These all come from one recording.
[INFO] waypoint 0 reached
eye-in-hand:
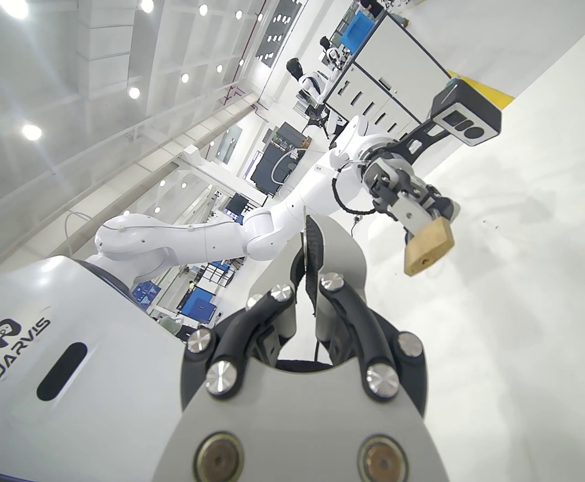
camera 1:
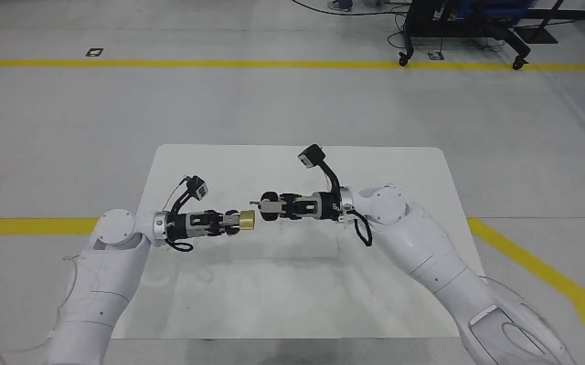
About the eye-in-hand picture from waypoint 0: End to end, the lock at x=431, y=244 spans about two inches.
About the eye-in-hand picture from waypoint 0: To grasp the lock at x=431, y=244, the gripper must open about one inch.
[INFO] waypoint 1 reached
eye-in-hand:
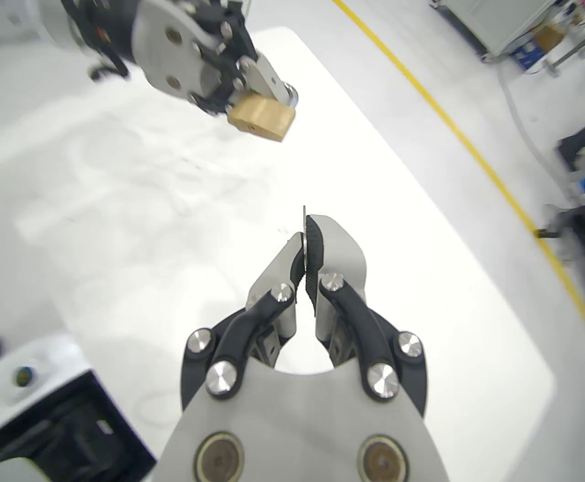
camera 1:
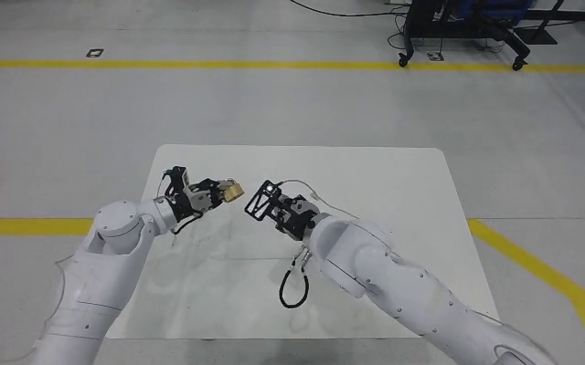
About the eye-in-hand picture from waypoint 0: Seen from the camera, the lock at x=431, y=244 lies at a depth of seven inches.
